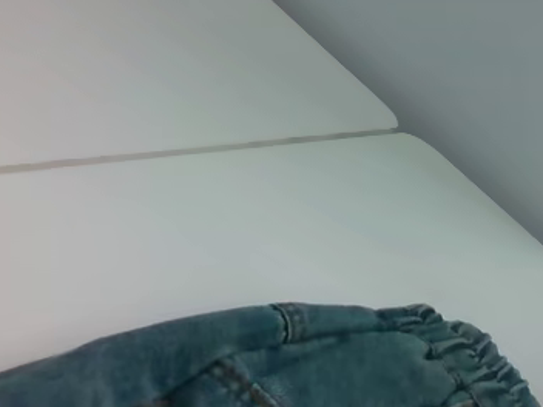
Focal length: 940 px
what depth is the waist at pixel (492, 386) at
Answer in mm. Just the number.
388

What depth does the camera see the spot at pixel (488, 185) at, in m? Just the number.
0.763

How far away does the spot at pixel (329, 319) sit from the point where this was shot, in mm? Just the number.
382

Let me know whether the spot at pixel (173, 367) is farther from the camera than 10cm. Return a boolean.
True

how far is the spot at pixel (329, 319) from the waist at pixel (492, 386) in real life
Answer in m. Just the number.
0.074

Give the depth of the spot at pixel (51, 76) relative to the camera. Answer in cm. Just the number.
52.4

